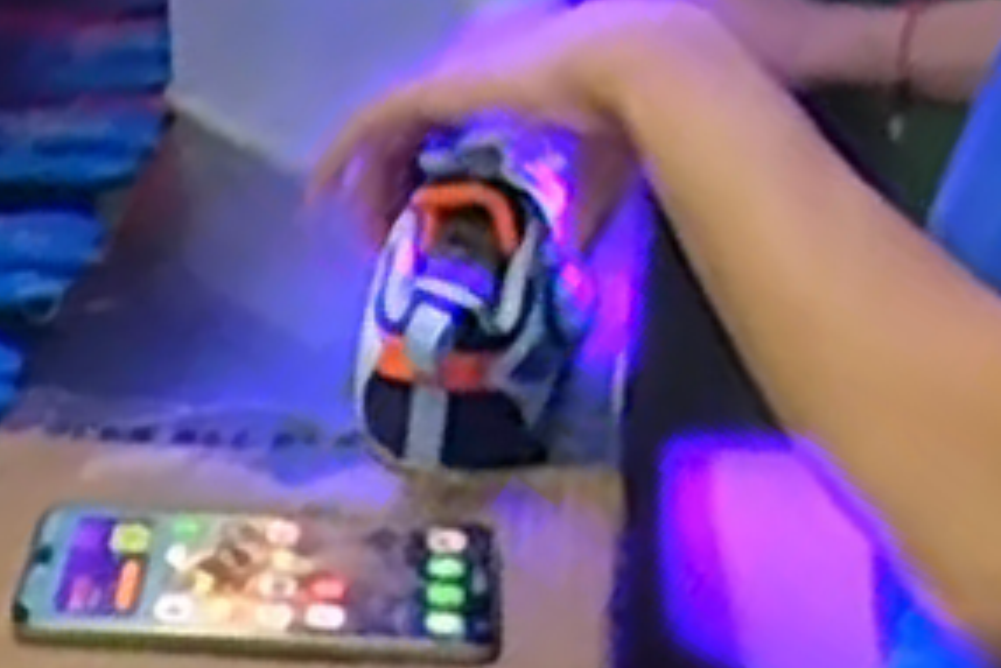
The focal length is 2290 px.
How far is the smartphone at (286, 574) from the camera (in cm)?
77.5
